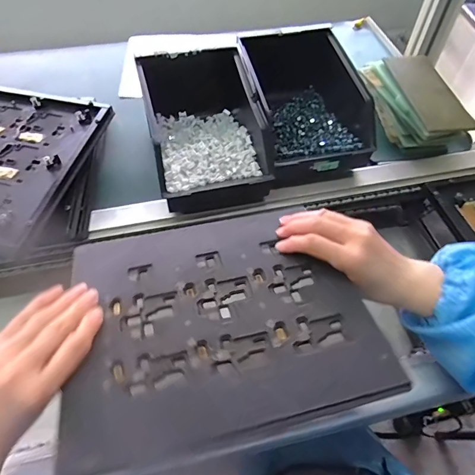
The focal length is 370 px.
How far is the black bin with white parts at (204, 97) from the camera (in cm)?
55.2
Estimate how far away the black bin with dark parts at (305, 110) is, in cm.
58.8
